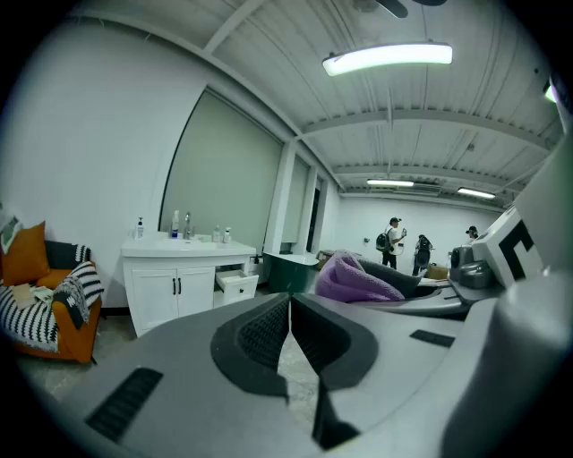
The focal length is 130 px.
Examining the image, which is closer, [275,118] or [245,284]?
[245,284]

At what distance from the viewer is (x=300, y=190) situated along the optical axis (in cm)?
292.3

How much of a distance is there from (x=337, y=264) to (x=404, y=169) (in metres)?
3.798

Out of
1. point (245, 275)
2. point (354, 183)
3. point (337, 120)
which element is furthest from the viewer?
point (354, 183)

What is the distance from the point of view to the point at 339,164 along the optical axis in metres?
3.266

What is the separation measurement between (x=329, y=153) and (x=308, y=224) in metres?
1.749

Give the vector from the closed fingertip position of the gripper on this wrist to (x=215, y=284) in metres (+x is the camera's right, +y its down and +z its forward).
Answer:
(-0.609, 0.421, 0.874)

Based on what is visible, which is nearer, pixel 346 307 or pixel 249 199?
pixel 346 307

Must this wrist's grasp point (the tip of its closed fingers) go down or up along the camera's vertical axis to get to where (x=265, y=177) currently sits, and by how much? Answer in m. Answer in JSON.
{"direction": "up", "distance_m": 0.862}

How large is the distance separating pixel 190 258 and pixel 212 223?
81.0 centimetres

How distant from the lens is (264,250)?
2.267 metres

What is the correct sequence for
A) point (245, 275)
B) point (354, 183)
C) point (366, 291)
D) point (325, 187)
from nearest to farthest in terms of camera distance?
point (366, 291) < point (245, 275) < point (325, 187) < point (354, 183)

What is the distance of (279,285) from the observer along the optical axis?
1.772 meters

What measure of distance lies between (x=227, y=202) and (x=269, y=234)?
2.881 ft

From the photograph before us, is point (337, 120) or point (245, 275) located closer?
point (245, 275)

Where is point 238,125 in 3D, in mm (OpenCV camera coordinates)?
(-682, -1391, 1531)

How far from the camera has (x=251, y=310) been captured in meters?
0.074

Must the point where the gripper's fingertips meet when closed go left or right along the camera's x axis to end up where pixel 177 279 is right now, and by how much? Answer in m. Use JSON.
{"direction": "left", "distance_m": 0.753}

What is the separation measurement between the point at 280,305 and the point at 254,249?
118.3 centimetres

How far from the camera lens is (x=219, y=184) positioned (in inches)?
59.57

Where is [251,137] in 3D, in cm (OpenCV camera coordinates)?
(-54.8, -132.1, 173.1)

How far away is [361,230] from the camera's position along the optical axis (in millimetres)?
4282

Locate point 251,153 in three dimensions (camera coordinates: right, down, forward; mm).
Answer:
(-545, -1080, 1793)

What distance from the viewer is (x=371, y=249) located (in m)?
4.053

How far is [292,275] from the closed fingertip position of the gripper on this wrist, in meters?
1.681

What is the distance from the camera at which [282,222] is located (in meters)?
2.313

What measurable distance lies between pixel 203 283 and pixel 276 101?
242.3 cm
